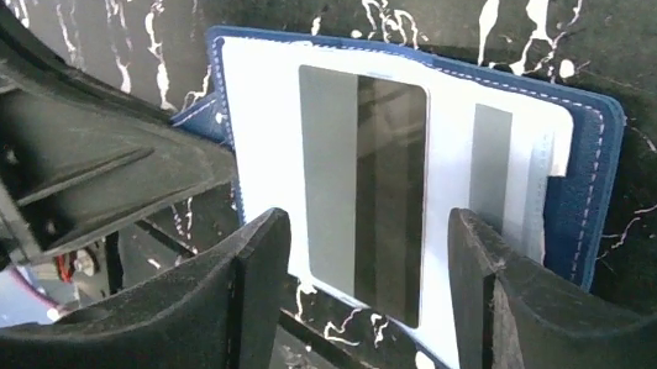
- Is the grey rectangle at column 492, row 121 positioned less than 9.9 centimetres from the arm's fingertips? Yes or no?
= yes
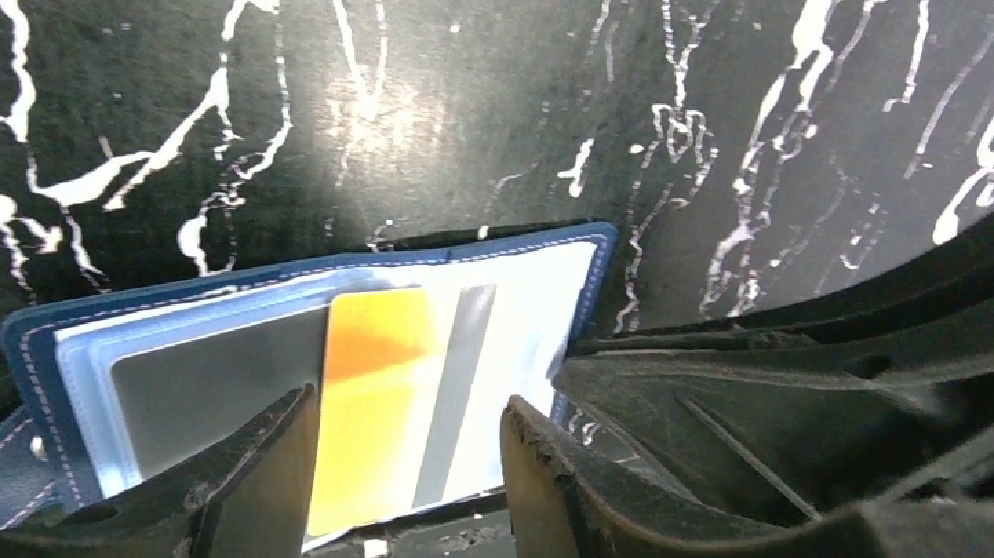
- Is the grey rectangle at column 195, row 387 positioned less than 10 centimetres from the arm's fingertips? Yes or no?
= yes
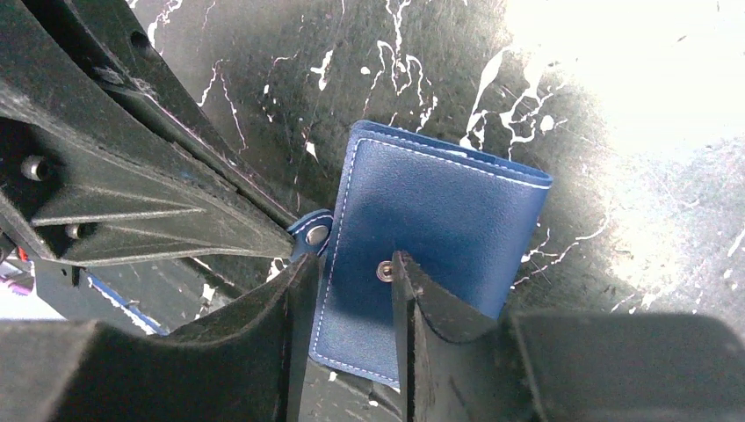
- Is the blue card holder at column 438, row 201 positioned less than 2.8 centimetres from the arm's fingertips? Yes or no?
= no
